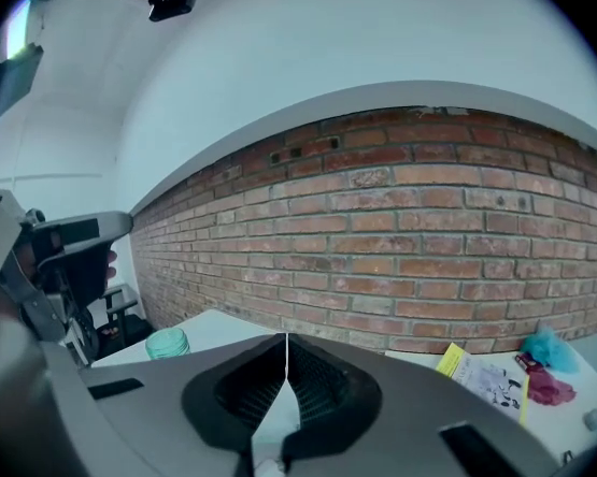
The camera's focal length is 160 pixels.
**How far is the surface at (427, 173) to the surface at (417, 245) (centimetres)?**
Roughly 18.0 centimeters.

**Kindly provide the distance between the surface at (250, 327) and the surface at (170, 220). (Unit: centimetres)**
Roughly 82.7 centimeters.

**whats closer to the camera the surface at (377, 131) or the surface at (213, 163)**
The surface at (377, 131).

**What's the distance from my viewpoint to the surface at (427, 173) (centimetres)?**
Roughly 33.8 centimeters.

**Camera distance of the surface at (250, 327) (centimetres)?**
Roughly 57.5 centimeters.

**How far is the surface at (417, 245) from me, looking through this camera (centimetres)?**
Roughly 35.8 centimeters.

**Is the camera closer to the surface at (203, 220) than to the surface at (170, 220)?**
Yes.

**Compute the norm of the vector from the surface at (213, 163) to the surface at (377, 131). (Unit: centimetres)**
Roughly 63.7 centimeters.

